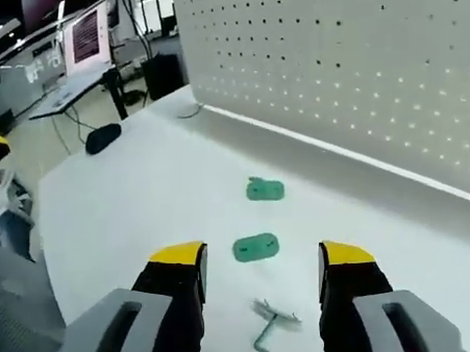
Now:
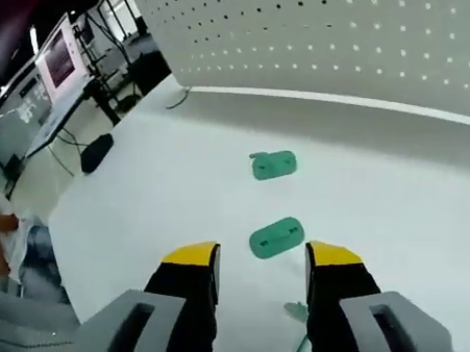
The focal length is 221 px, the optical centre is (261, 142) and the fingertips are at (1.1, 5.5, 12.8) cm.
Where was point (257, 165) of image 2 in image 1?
[252, 187]
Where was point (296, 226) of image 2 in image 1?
[273, 241]
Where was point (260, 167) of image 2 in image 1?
[253, 189]
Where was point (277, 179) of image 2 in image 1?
[265, 202]
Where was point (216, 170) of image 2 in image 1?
[213, 183]
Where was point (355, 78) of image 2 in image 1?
[348, 134]
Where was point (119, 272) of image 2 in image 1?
[103, 260]
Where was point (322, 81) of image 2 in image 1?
[319, 130]
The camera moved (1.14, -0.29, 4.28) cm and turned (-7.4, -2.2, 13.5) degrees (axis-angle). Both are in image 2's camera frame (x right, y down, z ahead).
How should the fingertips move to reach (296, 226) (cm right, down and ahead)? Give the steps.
In image 1: (273, 241)
Lens distortion: too large to triangulate
Estimated depth ≈ 16.5 cm
Right of the camera ≈ 2.7 cm
Down from the camera ≈ 6.7 cm
From the fingertips = (right, down, depth) - fingertips = (2.7, 6.7, 16.5) - (1.1, 5.5, 12.8) = (1.6, 1.2, 3.7) cm
Between the fingers? no
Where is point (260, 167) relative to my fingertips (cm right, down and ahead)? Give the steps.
In image 1: (253, 189)
Lens distortion: small
With the camera's turn undone = (253, 189) rotated by (7.4, 2.2, -13.5) degrees = (269, 160)
Parallax in x = 269 - 260 = 9 px, too small to triangulate
Estimated depth ≈ 21.7 cm
Right of the camera = (x - centre x) × depth / focal length = (260 - 261) × 21.7 / 221 = -0.1 cm
Down from the camera = (y - centre y) × depth / focal length = (167 - 142) × 21.7 / 221 = 2.5 cm
From the fingertips = (right, down, depth) - fingertips = (-0.1, 2.5, 21.7) - (1.1, 5.5, 12.8) = (-1.2, -3.0, 8.9) cm
Between the fingers? no
